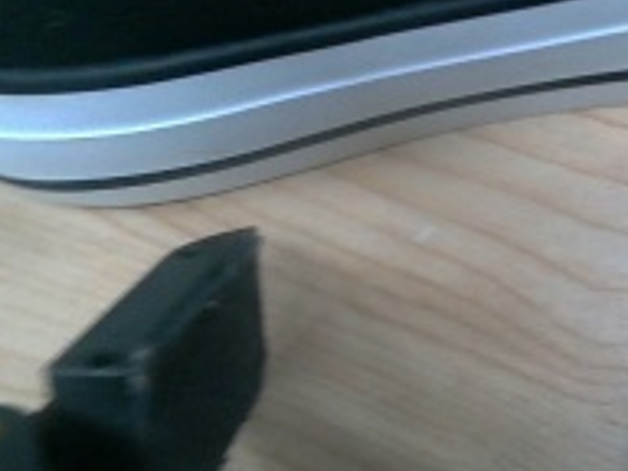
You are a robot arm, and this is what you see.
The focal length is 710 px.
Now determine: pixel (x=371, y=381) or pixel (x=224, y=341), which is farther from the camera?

Pixel (x=371, y=381).

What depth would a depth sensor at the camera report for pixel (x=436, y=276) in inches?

4.3 inches.

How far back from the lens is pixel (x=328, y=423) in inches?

4.0 inches.

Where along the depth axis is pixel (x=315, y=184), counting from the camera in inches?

4.7 inches.

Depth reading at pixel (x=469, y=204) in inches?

4.4 inches.

